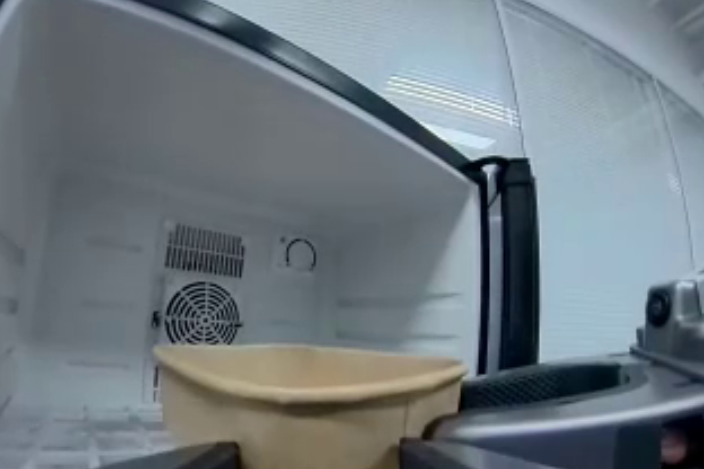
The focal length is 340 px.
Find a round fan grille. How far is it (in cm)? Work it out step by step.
Pixel: (204, 314)
Edges: (165, 313), (238, 313)
Size in the image = 238 - 165 = 73 px
Real size: about 7.7 cm
Distance = focal length * real size / size in the image = 340 * 7.7 / 73 = 35.9 cm
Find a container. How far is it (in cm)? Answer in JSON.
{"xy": [319, 422], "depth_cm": 8.9}
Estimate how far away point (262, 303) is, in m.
0.404
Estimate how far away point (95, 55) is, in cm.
15.2
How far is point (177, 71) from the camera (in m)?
0.175
